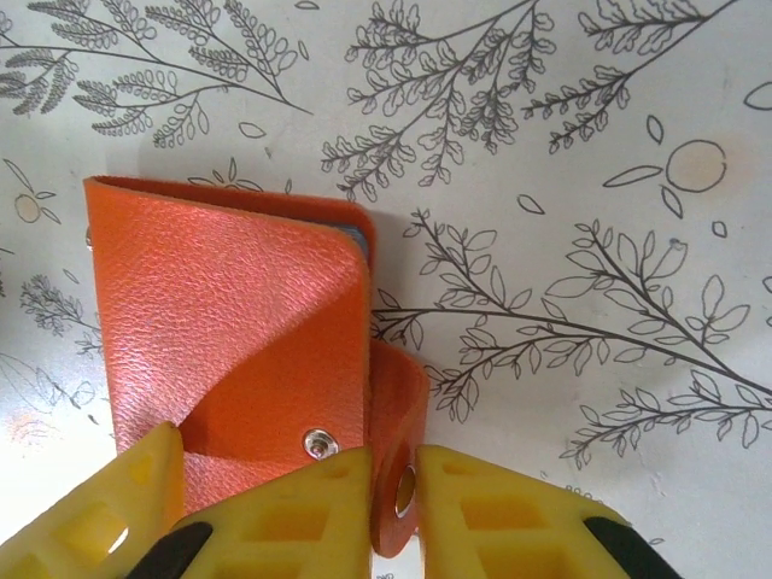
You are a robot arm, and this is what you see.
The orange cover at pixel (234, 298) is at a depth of 99mm.
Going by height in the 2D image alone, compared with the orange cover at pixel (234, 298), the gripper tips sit lower.
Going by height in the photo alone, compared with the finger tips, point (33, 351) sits higher.
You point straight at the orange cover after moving 34mm left and 28mm up.
